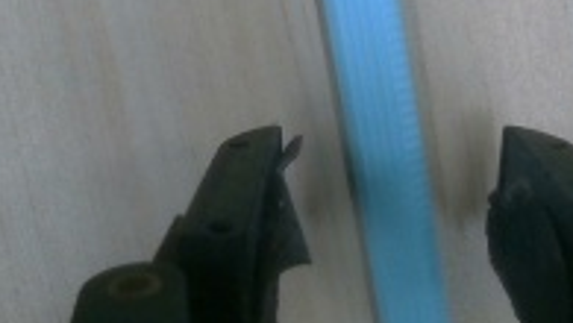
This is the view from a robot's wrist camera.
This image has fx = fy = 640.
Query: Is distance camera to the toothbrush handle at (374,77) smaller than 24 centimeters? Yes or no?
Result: yes
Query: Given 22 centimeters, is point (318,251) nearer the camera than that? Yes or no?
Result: yes
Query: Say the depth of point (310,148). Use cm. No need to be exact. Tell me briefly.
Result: Roughly 12 centimeters.
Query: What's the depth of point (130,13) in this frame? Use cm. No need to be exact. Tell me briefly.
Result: Around 12 centimeters.
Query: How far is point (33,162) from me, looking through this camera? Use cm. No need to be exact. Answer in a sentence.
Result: The camera is 13 centimeters from point (33,162).
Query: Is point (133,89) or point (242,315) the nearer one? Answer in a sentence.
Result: I'd say point (242,315).
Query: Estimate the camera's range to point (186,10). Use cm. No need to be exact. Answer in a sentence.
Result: I'd say 12 centimeters.
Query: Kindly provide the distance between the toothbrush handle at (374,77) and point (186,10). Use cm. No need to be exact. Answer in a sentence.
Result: I'd say 4 centimeters.
